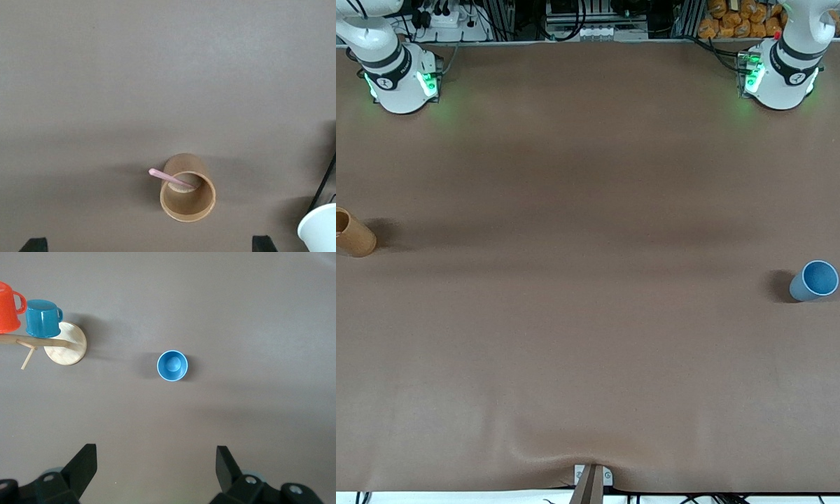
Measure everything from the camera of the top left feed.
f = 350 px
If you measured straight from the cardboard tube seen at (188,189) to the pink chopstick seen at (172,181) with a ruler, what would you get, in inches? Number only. 4.3
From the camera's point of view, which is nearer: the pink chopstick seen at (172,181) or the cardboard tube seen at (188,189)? pink chopstick
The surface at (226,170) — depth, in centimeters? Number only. 63.4
